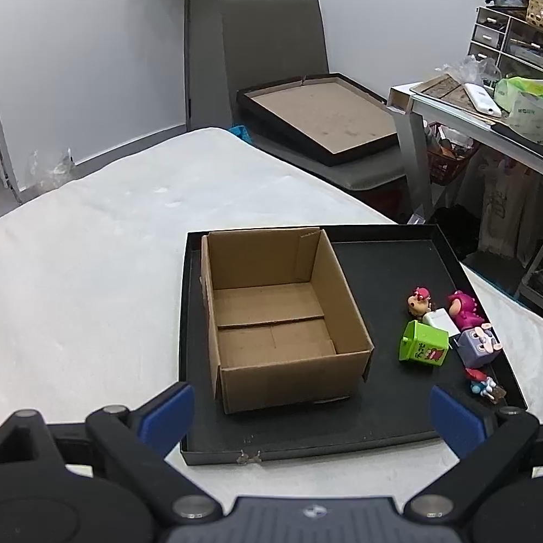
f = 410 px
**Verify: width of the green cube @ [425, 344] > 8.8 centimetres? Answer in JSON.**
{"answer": false}

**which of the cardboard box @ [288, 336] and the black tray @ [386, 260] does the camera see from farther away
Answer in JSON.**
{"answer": "black tray"}

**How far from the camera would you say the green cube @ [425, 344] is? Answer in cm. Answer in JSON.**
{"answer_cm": 47.4}

